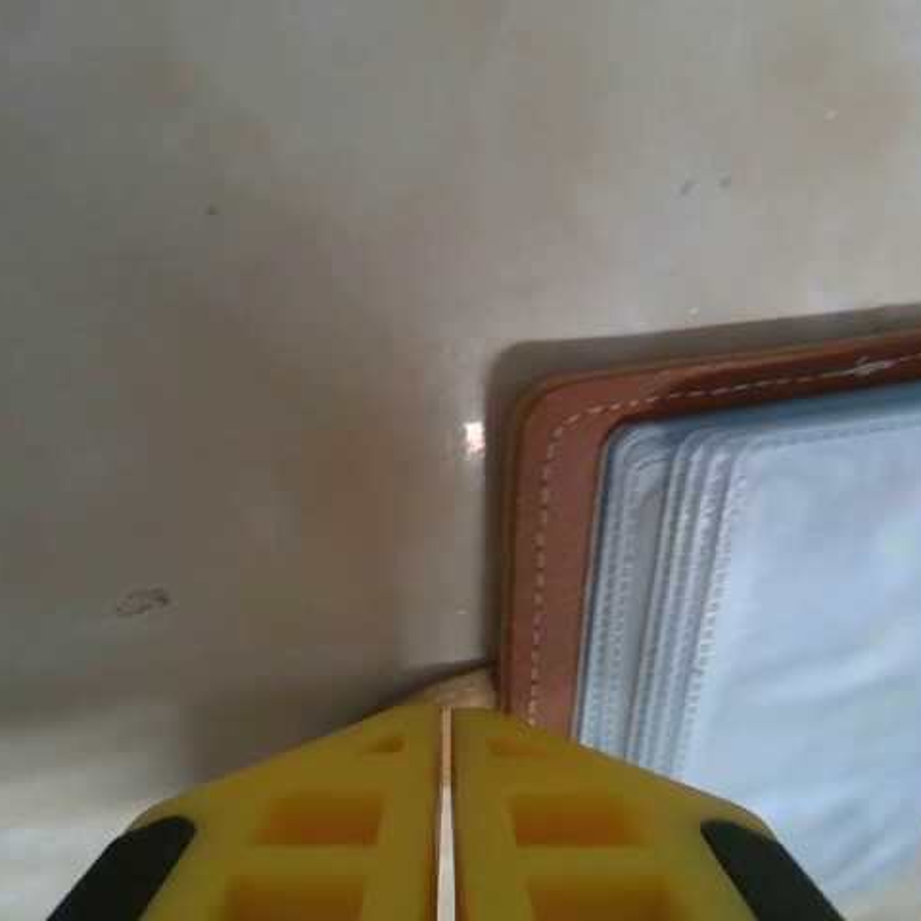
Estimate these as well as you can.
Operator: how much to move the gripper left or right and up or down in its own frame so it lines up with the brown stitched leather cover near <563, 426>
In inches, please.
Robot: Right 0.5 in; up 1.6 in.
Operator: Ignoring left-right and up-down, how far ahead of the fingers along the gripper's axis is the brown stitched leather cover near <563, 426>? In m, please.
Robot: 0.006 m.
